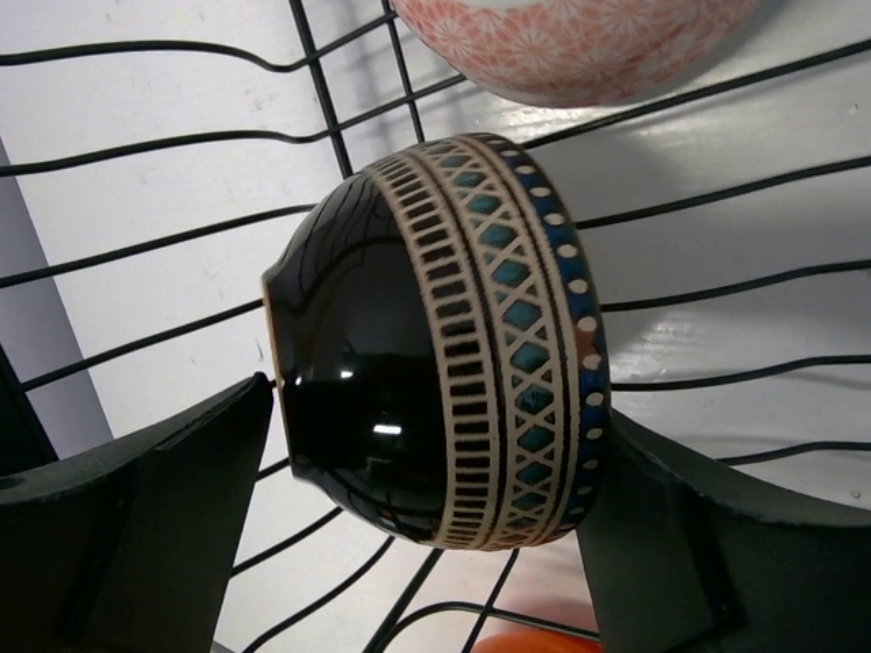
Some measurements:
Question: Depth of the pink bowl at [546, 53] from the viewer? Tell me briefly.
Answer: 12.1 centimeters, roughly.

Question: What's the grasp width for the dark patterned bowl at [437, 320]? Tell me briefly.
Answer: Around 6.7 centimeters, I'd say.

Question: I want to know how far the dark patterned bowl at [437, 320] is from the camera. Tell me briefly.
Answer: Roughly 9.7 centimeters.

